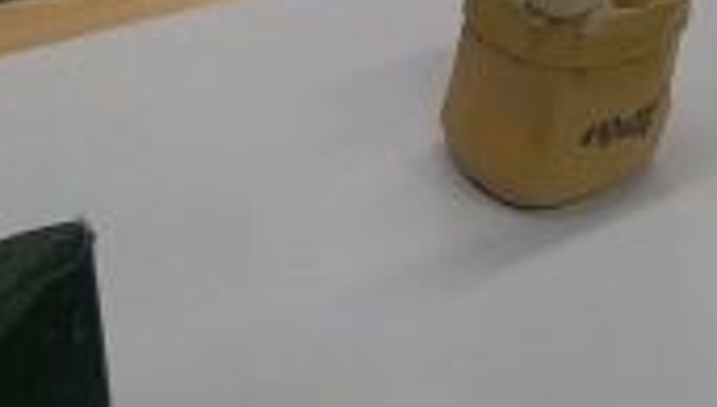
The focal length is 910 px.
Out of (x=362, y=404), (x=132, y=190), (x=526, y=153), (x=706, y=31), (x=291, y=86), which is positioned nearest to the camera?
(x=362, y=404)

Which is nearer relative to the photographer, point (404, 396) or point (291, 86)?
point (404, 396)

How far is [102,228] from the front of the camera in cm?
32.9

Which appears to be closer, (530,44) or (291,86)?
(530,44)

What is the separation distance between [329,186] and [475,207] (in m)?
0.056

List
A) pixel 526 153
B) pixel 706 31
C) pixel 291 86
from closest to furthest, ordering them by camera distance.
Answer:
pixel 526 153 < pixel 291 86 < pixel 706 31

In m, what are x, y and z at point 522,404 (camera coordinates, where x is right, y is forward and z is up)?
(0.048, 0.264, -0.059)

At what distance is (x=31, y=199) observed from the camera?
0.343m

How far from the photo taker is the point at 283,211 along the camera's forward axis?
33.4 cm

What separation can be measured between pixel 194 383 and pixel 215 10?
0.772 ft

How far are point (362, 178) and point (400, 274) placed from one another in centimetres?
5.4

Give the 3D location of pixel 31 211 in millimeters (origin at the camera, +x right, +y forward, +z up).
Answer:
(-118, 337, -3)

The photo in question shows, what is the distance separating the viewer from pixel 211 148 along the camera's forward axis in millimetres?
365

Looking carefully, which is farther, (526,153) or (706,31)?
(706,31)

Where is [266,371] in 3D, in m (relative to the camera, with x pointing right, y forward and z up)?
(-0.027, 0.276, -0.051)

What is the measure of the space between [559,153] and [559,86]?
0.083ft

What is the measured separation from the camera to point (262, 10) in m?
0.453

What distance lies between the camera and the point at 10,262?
0.290 feet

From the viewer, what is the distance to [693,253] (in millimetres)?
312

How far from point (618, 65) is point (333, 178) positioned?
0.114 m

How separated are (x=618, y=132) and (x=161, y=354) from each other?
0.169 m

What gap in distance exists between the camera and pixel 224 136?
37.2 cm

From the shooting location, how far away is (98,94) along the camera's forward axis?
39.7 centimetres
